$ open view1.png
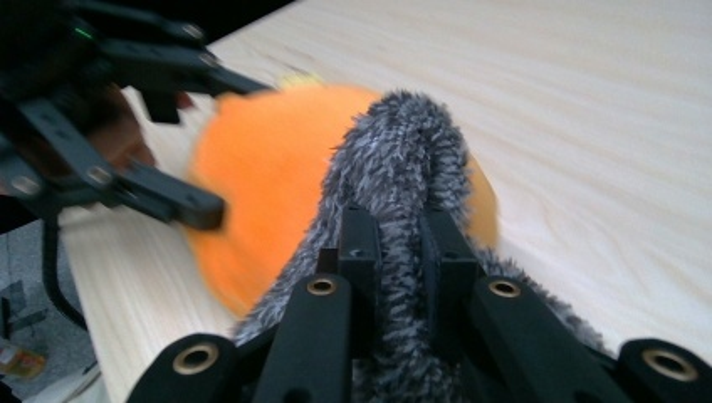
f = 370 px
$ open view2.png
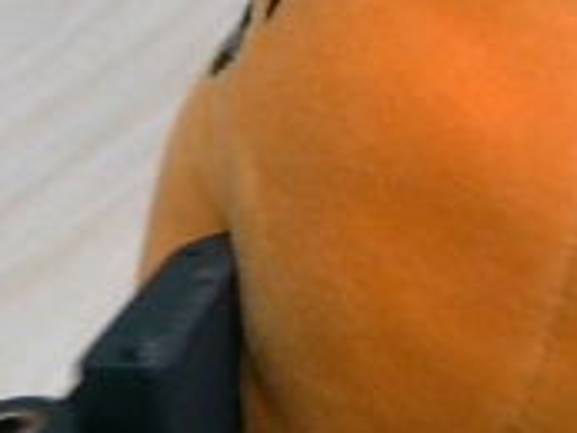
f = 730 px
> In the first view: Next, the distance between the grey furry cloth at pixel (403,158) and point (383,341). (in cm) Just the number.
5.0
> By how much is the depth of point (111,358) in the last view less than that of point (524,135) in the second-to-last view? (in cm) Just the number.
19.6
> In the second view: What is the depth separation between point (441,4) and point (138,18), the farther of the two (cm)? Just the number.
25.4
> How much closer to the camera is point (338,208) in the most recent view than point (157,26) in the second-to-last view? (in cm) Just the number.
10.3
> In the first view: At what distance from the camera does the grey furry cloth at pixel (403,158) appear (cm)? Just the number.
10.4
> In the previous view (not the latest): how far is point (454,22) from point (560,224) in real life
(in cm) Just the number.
28.3
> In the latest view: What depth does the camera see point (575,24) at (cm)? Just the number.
6.7
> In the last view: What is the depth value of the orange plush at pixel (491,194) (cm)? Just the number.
6.7
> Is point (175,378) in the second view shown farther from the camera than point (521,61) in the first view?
No
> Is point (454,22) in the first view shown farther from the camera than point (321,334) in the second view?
Yes
